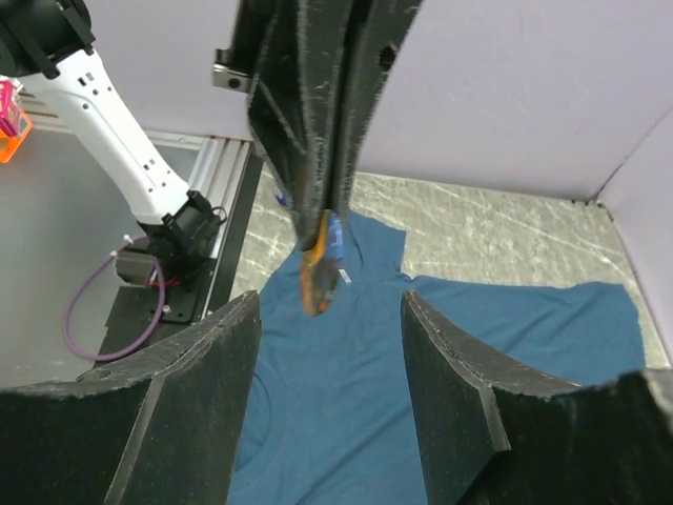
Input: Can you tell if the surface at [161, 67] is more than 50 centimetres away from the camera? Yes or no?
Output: Yes.
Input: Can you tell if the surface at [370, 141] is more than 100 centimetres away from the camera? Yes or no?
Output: No.
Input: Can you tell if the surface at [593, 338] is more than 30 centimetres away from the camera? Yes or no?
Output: Yes.
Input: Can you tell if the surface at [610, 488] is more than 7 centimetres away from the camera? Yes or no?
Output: No.
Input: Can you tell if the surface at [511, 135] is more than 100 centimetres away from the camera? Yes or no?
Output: No.
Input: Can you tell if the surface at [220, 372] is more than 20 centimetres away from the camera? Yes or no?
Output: No.
